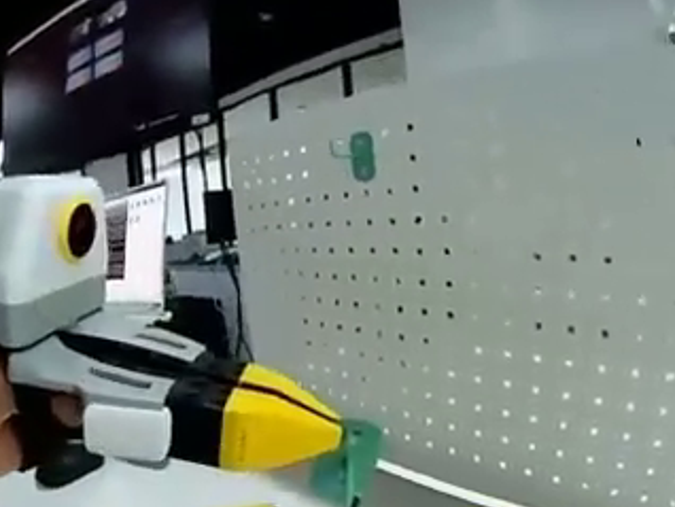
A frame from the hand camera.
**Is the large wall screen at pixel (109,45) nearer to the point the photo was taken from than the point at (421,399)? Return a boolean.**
False

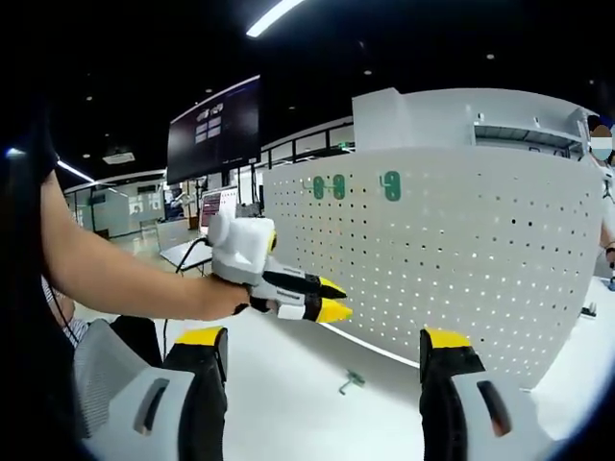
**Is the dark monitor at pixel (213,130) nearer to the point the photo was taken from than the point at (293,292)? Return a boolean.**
False

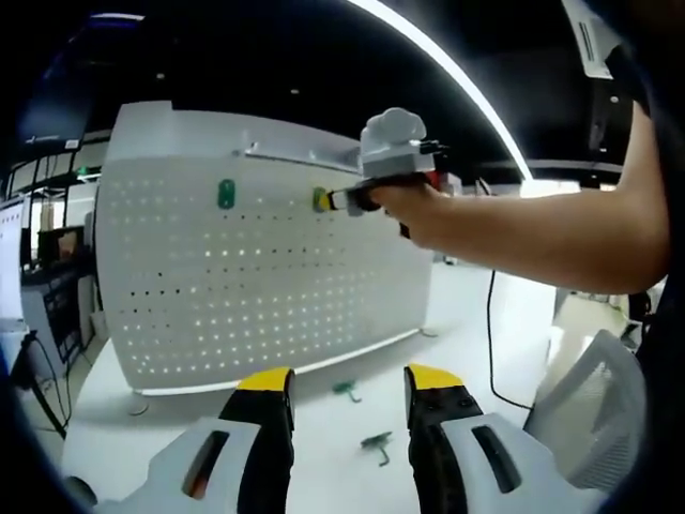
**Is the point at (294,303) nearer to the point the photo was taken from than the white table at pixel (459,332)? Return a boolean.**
True

